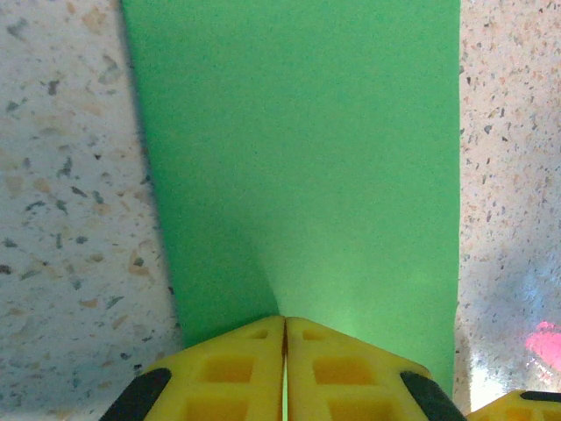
The spot at [278, 34] or the spot at [539, 41]: which one is farther away from the camera?
A. the spot at [539, 41] B. the spot at [278, 34]
A.
Estimate how far from the lens the spot at [219, 37] is.
A. 72 mm B. 128 mm
A.
The spot at [154, 72]: less than 30 mm from camera?
A. Yes B. No
B.
